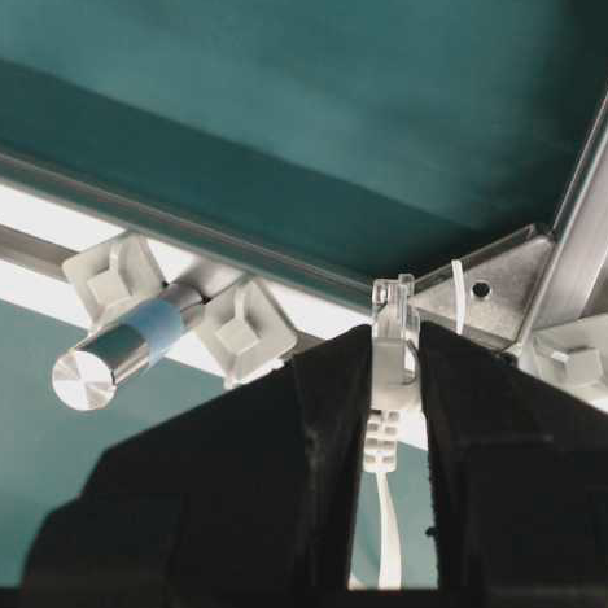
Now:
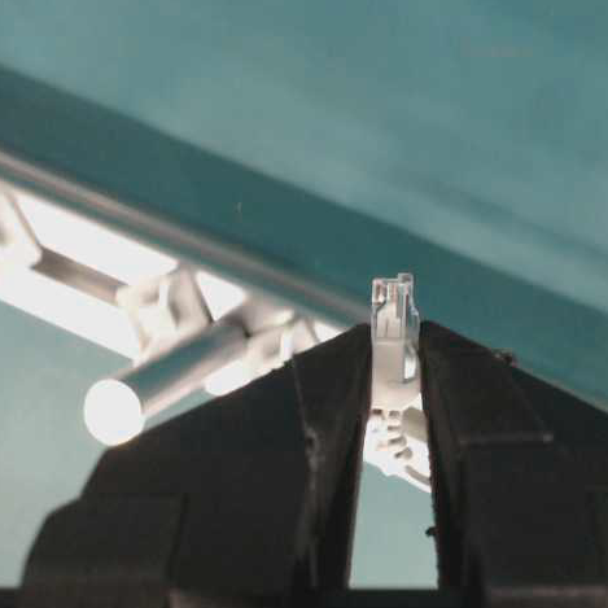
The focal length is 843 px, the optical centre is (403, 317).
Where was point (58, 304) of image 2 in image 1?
out of view
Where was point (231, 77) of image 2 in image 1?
out of view
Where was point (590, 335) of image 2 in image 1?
[245, 173]
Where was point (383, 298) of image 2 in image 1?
moved
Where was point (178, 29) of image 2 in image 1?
out of view
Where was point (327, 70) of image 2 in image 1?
out of view
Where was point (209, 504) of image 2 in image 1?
on the gripper
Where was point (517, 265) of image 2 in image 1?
[170, 109]
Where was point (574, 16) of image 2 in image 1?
out of view
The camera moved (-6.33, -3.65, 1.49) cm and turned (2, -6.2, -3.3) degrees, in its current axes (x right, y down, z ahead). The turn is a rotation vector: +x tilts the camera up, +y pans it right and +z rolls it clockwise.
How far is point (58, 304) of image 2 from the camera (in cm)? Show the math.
In image 1: out of view, so can't triangulate
Depth ≈ 21.5 cm
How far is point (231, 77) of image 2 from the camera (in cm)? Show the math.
In image 1: out of view, so can't triangulate
Depth ≈ 22.0 cm
